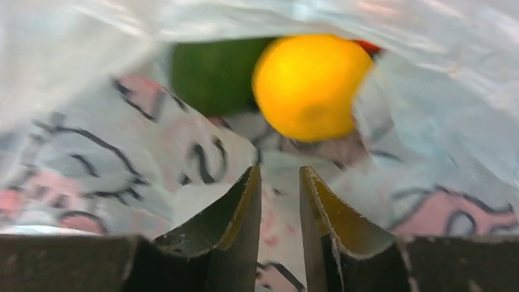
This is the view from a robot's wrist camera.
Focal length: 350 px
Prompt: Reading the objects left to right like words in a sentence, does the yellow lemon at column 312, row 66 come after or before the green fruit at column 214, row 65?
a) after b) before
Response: a)

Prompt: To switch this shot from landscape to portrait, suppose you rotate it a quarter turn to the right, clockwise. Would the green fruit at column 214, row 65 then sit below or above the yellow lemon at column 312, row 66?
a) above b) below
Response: a)

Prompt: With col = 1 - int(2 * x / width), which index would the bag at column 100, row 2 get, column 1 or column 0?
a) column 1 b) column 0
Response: a)

